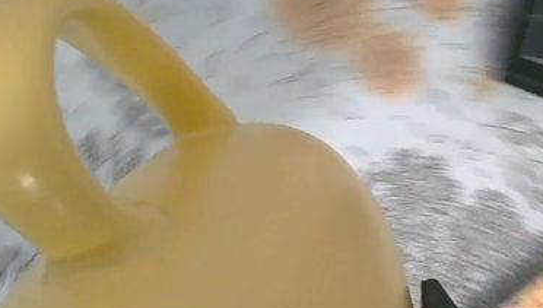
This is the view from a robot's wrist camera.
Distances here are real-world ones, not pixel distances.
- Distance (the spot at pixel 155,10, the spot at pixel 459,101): 143 millimeters
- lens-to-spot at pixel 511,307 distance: 309 millimeters
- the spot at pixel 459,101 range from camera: 300 millimeters
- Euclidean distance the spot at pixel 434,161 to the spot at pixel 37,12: 237 millimeters
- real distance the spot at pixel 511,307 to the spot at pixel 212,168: 244 millimeters
